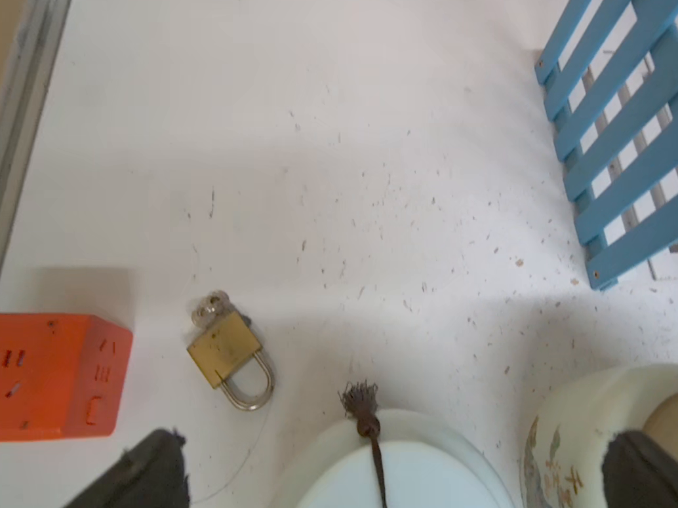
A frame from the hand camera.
Input: The orange block closer than 10 cm to the fingertips?
Output: no
